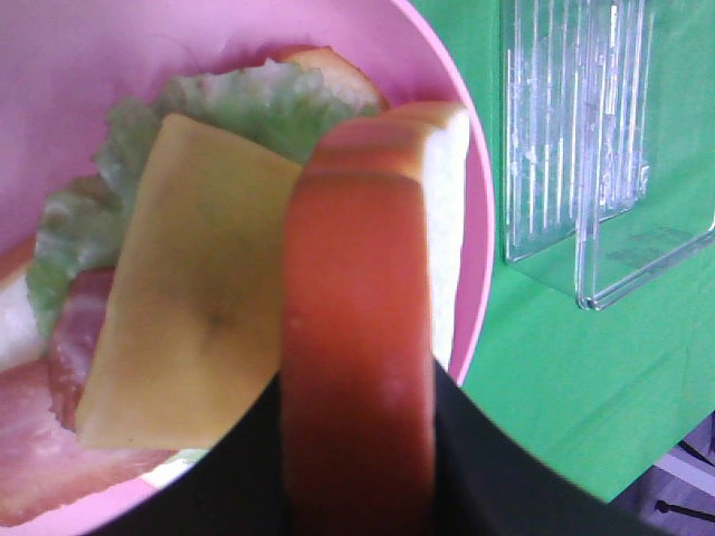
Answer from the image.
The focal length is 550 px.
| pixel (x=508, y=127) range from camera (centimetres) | 25 |
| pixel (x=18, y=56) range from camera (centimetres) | 13 |
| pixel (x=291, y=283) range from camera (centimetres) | 7 |
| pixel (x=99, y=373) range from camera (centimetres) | 13 |
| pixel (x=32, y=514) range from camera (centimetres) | 14 |
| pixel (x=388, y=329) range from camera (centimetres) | 7 |
